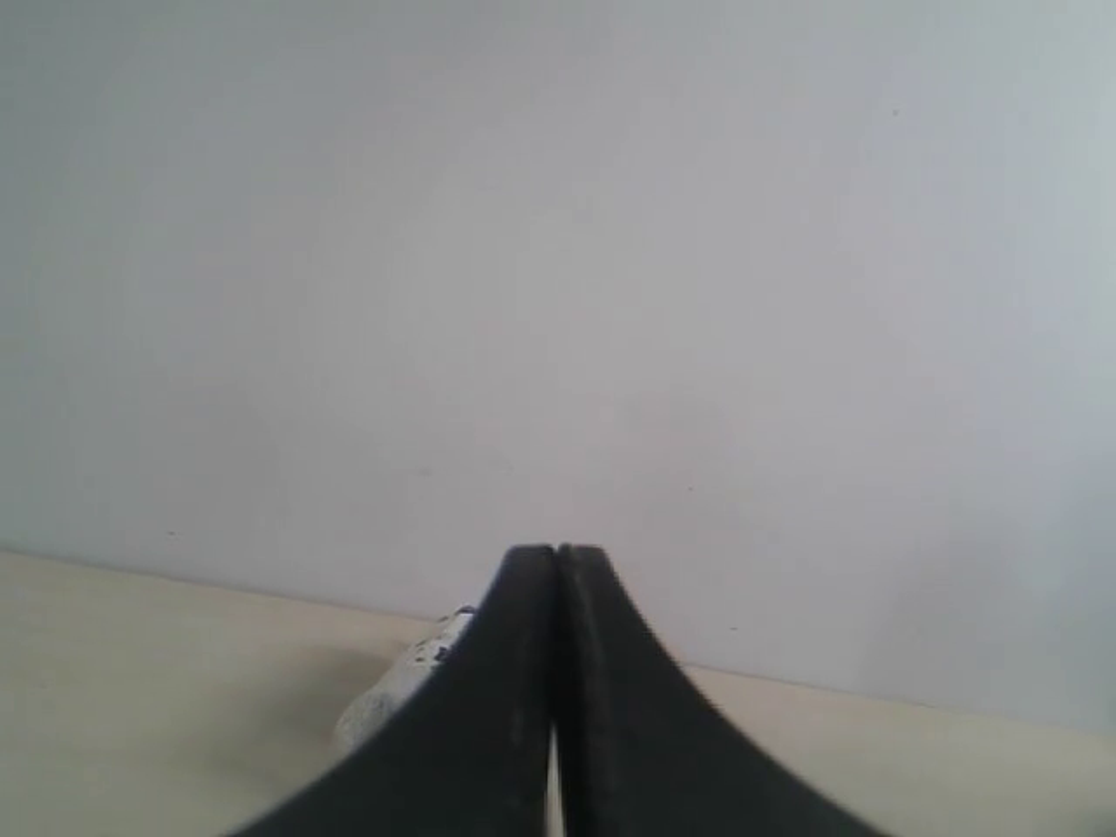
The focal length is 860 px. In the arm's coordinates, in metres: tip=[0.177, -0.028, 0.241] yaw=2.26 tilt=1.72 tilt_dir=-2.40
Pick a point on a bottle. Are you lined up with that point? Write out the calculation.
Bottle: at (387, 689)
Where the gripper would land if it went straight down: below the image
Offset right in the image ≈ -0.028 m
Offset up in the image ≈ 0.353 m
Image right, in the arm's axes = (cos(yaw), sin(yaw)) = (cos(2.26), sin(2.26)) = (-0.636, 0.772)
Image up, in the arm's axes = (-sin(yaw), cos(yaw)) = (-0.772, -0.636)
Move = offset right × image right + offset up × image up = -0.028 × (-0.636, 0.772) + 0.353 × (-0.772, -0.636) = (-0.255, -0.246) m
Target = tip + move = (0.177, -0.028) + (-0.255, -0.246) = (-0.078, -0.274) m
Length of the move = √((-0.255)² + (-0.246)²) = 0.354 m
Lined up (within 0.02 m)? 0.354 ≥ 0.02, so no
